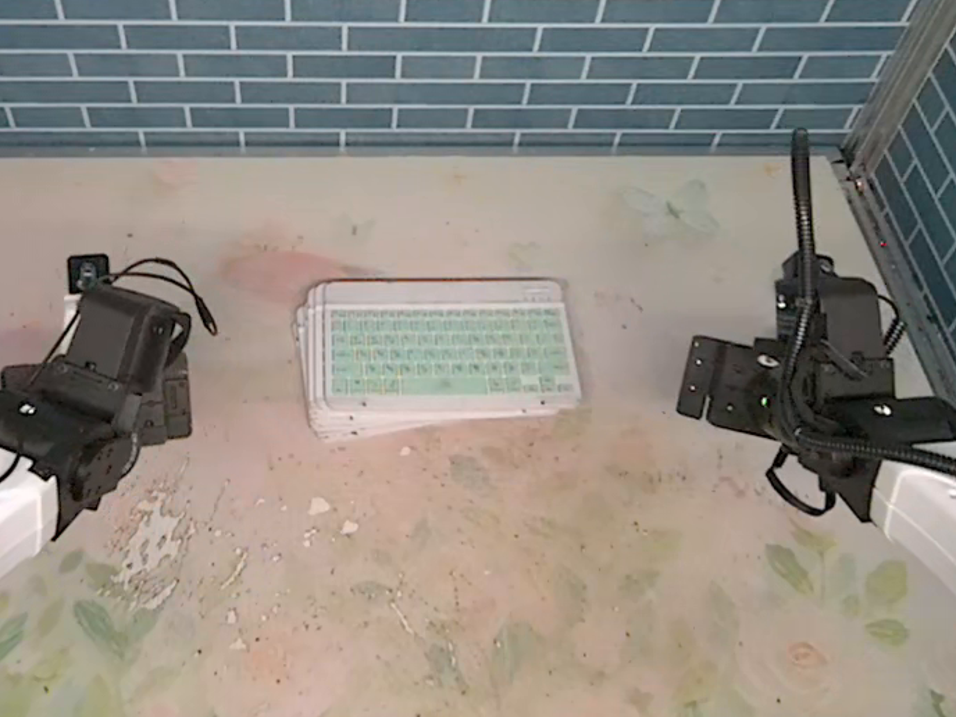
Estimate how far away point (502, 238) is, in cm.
117.4
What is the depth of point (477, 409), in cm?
99.3
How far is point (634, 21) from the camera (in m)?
1.13
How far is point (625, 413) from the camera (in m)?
1.01
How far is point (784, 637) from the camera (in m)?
0.88
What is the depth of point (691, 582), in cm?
90.7
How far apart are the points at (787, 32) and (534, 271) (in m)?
0.39
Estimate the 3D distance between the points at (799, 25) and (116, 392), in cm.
87.8
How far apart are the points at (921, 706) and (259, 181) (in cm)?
82.6
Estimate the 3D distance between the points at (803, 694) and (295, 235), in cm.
65.6
